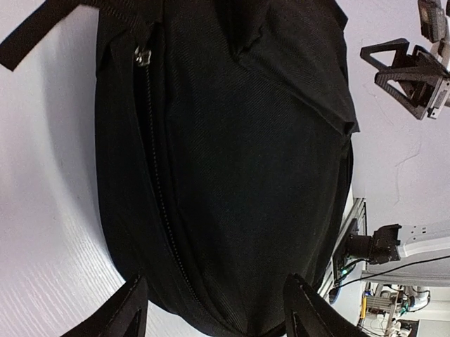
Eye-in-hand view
Q: In this picture, the zip at pixel <143, 55> is left of the gripper or right?
A: Left.
Q: tcp to the zip at pixel <143, 55> along the approach axis, how far
Give it in inches.
A: The zip at pixel <143, 55>: 1.7 inches.
